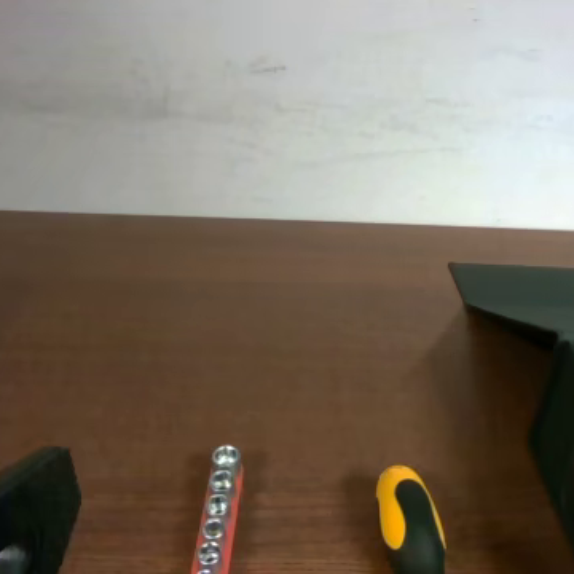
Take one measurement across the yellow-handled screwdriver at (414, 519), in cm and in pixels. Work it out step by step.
Actual size ≈ 2.8 cm
Endpoints: (382, 528), (438, 514)
Size in pixels = √((438 - 382)² + (528 - 514)²) = 58 px
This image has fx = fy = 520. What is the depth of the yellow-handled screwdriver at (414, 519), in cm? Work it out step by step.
Depth = focal length · actual size / size in pixels = 520 · 2.8 / 58 = 25.1 cm
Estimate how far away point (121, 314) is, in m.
0.432
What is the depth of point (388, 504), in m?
0.254
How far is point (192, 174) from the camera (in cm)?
60.1
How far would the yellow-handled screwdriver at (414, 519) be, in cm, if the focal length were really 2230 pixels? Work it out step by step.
Depth = focal length · actual size / size in pixels = 2230 · 2.8 / 58 = 107.7 cm
